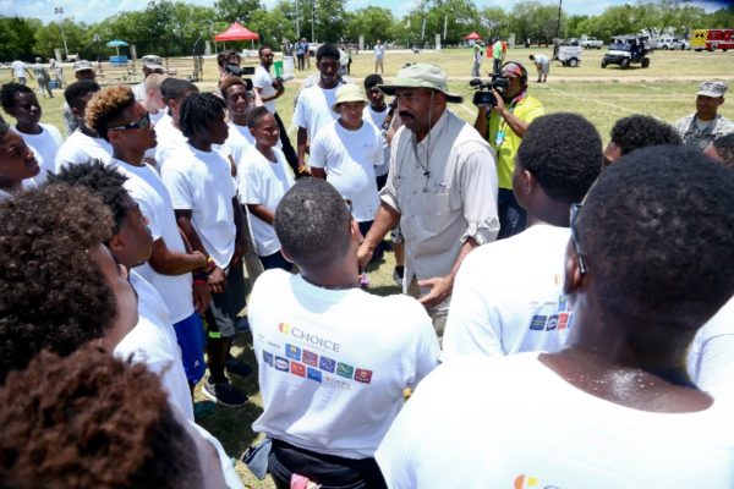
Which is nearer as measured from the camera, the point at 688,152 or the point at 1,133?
the point at 688,152

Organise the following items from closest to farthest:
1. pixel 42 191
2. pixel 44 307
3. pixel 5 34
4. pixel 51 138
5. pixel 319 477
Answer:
pixel 44 307 < pixel 42 191 < pixel 319 477 < pixel 51 138 < pixel 5 34

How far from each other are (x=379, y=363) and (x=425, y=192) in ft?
5.61

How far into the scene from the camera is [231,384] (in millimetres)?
4223

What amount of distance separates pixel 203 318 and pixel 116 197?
1.95 m

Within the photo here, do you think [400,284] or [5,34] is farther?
[5,34]

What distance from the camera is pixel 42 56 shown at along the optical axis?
71562mm

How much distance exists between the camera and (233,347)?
15.9ft

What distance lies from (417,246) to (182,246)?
1.55m

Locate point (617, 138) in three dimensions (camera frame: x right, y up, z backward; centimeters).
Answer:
(165, 70, -333)

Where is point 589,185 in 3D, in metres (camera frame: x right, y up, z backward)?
(0.93, 0.25, -2.12)

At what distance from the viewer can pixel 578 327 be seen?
3.67 ft

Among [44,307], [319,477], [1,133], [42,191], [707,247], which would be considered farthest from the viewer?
[1,133]

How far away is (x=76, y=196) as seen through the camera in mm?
1561

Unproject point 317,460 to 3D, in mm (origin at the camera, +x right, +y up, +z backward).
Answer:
(-198, -862, -2014)

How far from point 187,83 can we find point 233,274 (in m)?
2.63

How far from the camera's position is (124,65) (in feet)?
135

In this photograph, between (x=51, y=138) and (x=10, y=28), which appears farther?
(x=10, y=28)

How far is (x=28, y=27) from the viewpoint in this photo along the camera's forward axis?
7175 centimetres

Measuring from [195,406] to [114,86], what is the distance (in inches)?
96.2

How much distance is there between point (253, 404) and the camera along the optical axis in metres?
4.08

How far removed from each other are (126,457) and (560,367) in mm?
822

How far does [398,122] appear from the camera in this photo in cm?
654
